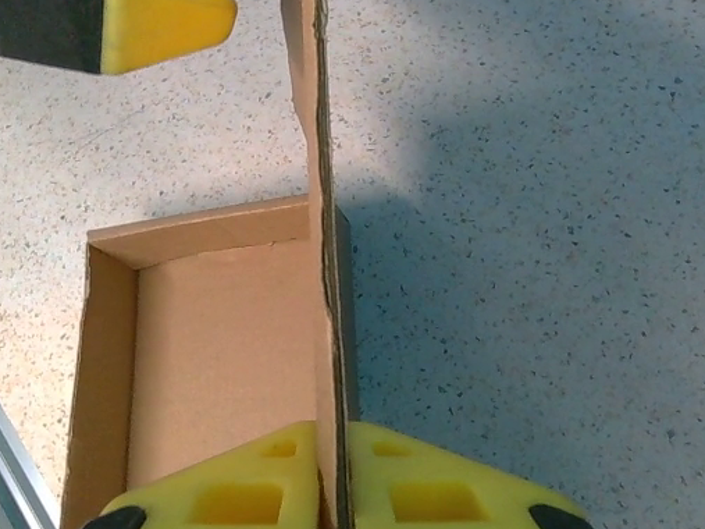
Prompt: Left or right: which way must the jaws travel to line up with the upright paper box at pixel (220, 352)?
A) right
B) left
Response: B) left

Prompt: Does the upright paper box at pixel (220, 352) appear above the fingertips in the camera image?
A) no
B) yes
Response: B) yes

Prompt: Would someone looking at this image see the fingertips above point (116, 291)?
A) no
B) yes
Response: A) no

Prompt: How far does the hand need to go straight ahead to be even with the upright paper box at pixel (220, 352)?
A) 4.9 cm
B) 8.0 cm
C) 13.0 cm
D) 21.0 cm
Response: D) 21.0 cm

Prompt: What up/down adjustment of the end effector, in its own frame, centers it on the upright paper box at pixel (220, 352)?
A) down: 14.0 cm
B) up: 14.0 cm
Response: A) down: 14.0 cm

